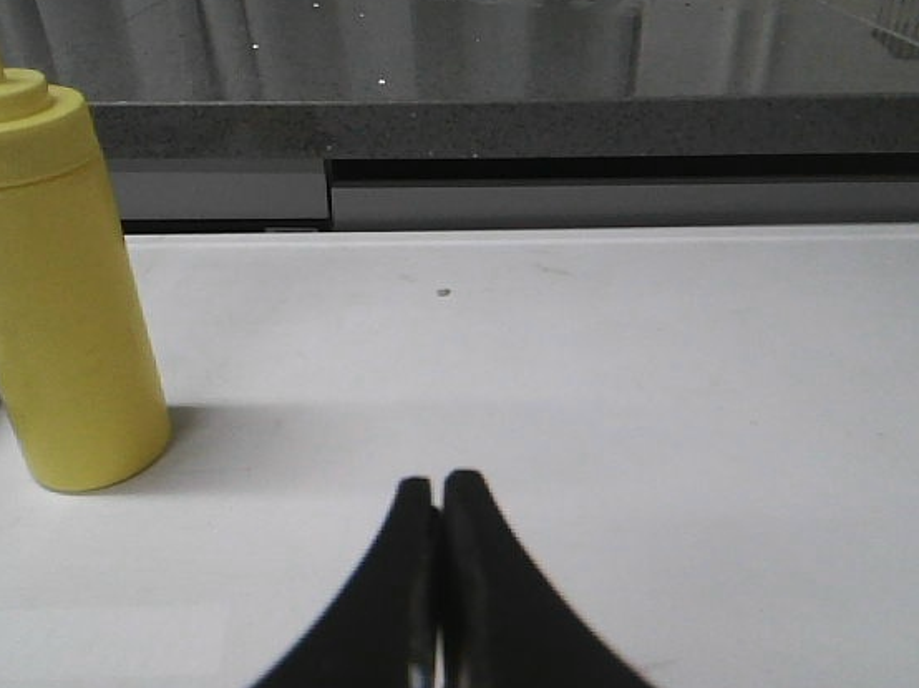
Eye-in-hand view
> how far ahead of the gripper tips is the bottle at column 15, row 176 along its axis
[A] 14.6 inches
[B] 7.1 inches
B
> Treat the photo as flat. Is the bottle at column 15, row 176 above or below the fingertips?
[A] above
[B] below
A
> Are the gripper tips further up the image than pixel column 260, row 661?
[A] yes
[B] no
A
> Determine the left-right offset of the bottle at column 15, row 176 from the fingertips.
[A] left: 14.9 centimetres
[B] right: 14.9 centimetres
A
